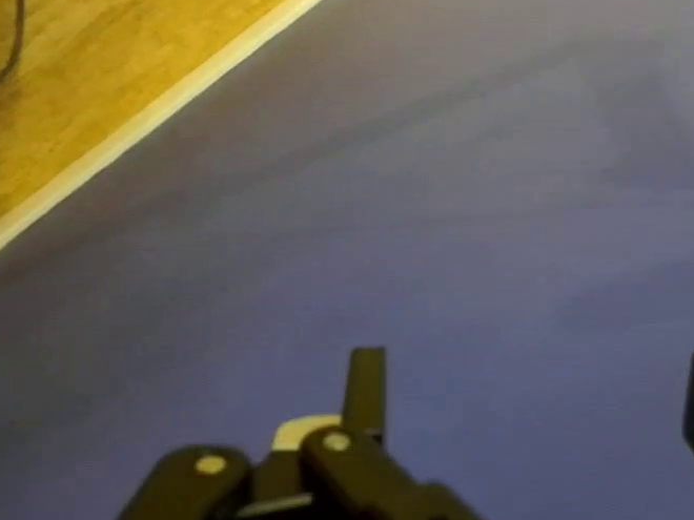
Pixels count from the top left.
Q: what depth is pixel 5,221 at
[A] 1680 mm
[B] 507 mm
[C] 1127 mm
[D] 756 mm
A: C
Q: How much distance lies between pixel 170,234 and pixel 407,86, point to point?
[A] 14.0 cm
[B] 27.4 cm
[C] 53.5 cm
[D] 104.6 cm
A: B
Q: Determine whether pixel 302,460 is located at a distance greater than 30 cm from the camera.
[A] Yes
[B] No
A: B
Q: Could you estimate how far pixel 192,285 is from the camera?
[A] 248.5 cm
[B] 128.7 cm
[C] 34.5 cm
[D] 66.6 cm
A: D
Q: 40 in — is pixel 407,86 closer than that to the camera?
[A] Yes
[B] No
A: A
